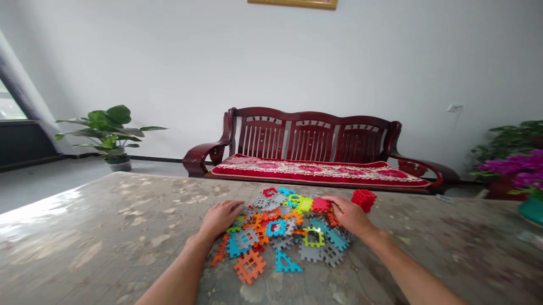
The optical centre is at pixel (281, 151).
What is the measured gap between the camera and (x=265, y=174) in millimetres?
903

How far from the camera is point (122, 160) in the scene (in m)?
1.50

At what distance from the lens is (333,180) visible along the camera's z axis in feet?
3.07

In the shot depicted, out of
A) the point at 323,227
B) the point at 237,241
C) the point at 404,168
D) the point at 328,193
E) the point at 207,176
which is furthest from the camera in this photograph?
the point at 404,168

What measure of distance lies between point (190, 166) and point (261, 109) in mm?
899

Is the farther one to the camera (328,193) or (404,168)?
(404,168)

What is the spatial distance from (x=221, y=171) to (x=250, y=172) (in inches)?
7.96

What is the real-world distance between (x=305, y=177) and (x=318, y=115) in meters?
0.85

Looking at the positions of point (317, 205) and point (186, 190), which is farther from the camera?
point (186, 190)

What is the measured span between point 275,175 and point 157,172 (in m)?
1.74

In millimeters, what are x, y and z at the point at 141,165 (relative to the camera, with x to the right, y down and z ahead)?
(-1700, 232, 1619)

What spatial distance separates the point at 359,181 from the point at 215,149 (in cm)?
113.7

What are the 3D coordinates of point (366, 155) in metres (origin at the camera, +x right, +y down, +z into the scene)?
(0.895, 0.073, 1.411)

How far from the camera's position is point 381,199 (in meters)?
0.57

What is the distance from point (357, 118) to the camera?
133.9cm

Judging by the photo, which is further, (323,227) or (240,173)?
(240,173)

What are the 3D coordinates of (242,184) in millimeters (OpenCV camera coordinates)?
(-174, 200, 594)

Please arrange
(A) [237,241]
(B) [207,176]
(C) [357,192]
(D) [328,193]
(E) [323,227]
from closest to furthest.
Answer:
(A) [237,241] → (E) [323,227] → (C) [357,192] → (D) [328,193] → (B) [207,176]

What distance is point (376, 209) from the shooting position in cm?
49.6

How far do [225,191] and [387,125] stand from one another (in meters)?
1.67

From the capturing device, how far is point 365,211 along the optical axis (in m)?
0.49

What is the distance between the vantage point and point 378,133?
140.3cm

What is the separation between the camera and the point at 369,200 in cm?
45.8
